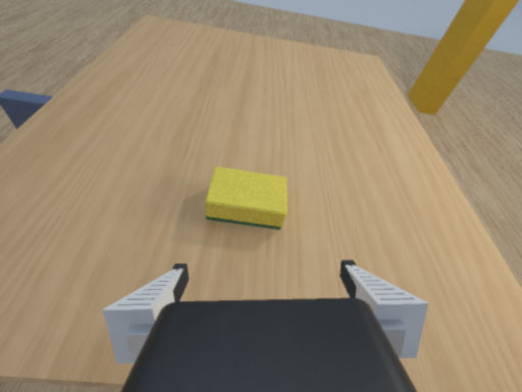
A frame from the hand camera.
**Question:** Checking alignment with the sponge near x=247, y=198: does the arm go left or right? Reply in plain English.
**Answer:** Left, judging by the image.

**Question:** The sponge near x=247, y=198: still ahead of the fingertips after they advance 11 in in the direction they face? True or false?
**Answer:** false

